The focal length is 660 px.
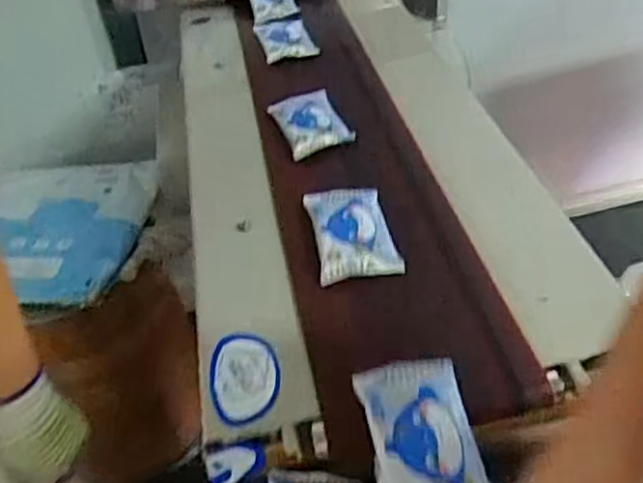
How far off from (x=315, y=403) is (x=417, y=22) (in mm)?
1124

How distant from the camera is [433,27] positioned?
1502 mm

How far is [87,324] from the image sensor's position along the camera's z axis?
1.220m

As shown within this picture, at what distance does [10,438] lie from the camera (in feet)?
2.141

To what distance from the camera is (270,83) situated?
104.8 cm

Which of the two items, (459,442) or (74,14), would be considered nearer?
(459,442)

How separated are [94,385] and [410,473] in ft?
3.007

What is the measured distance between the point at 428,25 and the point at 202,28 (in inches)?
21.28

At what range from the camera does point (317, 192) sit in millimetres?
789

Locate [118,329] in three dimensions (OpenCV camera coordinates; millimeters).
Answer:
(-387, 167, 1265)

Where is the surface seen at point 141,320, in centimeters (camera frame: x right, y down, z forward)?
(-34.7, 15.1, 128.1)

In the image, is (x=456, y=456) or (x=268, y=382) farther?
(x=268, y=382)

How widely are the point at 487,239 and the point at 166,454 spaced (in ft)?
2.630

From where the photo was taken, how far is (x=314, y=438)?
573 millimetres

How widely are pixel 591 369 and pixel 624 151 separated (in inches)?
62.99

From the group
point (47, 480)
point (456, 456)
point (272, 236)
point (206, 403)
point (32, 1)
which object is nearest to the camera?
point (456, 456)

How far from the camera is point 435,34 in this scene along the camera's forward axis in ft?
4.957

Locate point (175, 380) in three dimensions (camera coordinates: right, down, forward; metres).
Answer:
(-0.301, 0.284, 1.371)

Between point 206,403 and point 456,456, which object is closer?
point 456,456

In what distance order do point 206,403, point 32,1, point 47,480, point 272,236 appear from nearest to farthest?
point 206,403 < point 47,480 < point 272,236 < point 32,1

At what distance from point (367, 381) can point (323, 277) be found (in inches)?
5.66

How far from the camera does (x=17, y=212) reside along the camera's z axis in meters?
1.352

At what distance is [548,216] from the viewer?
3.985 ft
